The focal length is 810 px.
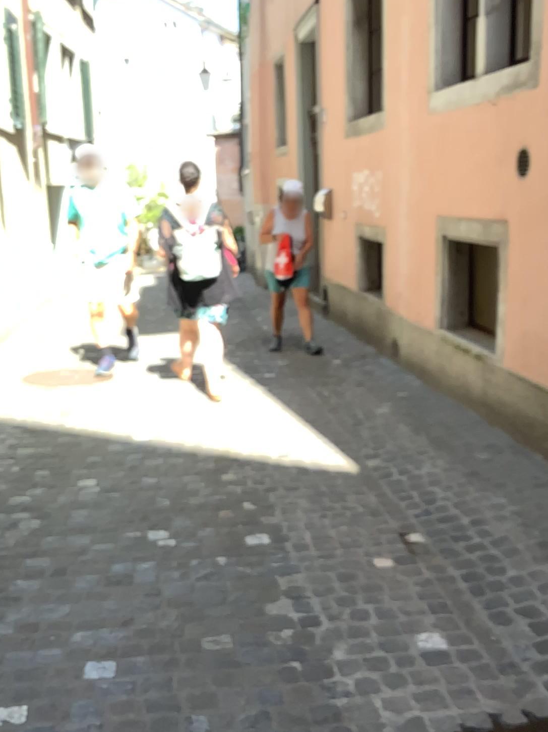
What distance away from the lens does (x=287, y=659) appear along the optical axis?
2.51 m

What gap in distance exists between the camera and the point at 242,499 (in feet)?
12.6

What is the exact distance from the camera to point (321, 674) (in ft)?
7.98

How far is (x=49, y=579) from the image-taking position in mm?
3005

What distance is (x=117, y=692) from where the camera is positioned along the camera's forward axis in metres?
2.32

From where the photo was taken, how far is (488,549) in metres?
3.22

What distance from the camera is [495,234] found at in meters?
4.56

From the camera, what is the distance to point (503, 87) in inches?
171

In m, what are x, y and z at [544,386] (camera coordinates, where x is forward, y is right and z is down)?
(4.08, 1.37, 0.10)

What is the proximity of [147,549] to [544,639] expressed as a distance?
1.55 metres

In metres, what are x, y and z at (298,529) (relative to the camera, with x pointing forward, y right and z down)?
(3.50, 0.11, 0.70)

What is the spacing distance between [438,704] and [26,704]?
1146mm

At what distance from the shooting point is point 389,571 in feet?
10.2

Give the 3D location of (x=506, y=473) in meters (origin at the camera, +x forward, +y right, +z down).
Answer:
(3.95, 1.14, 0.53)

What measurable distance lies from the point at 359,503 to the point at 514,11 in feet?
8.95
